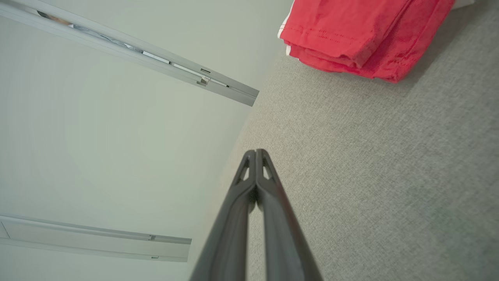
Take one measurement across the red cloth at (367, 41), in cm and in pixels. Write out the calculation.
Real size ≈ 13.8 cm
Edge pixels: (284, 41), (430, 41)
Size in pixels = 430 − 284 = 146 px
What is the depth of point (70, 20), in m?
0.53
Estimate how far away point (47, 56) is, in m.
0.56
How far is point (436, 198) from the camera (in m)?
0.12
